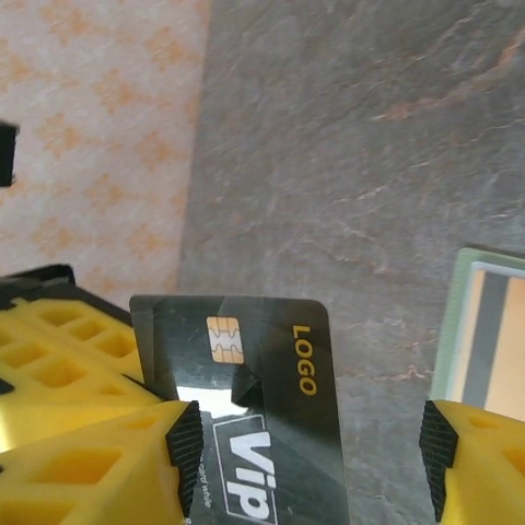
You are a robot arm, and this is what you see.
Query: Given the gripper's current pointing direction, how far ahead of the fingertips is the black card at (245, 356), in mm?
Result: Roughly 9 mm.
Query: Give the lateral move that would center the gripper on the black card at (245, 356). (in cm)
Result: Estimate: 1.5 cm to the left.
